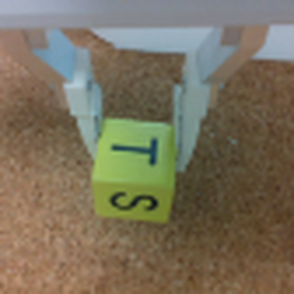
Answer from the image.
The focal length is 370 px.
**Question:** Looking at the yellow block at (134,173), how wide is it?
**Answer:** Looks like 35 mm.

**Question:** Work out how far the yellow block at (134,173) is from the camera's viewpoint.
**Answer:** About 168 mm.

